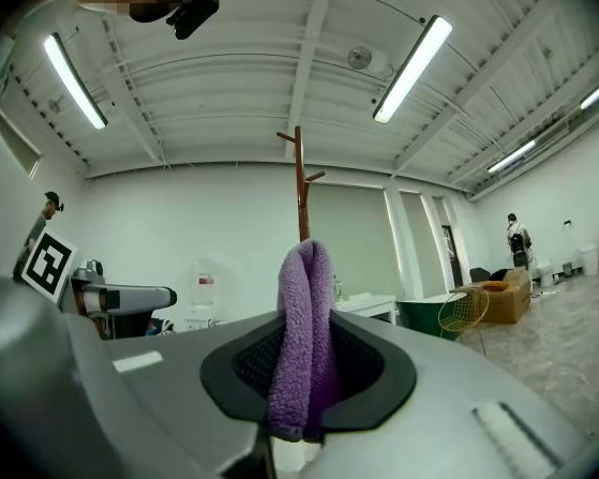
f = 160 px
1. Estimate how far from the lens the spot at x=300, y=188 is. In m, please. Roughly is fine. Reply in plain English.
0.5 meters from the camera.
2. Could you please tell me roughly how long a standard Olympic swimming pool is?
A standard Olympic swimming pool is 50 metres long.
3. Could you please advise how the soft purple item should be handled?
Grip it gently by a fold and lift it slowly so that it doesn't slip or snag.
4. How far from the camera would you say the surface at x=231, y=285 is in m? Roughly is fine. Reply in plain English.
1.7 meters, roughly.
5. The surface at x=394, y=95 to the spot at x=300, y=188, how far in m? Roughly is fine. Reply in plain English.
Around 1.4 meters, point to point.
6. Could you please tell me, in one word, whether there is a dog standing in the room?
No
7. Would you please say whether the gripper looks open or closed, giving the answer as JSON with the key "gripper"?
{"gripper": "closed"}
8. Which is closer to the camera if you compare the surface at x=179, y=237 and the surface at x=367, y=269? Reply in plain English.
The surface at x=179, y=237 is nearer.
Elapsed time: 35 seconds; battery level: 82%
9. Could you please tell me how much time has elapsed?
The elapsed time is 35 seconds.
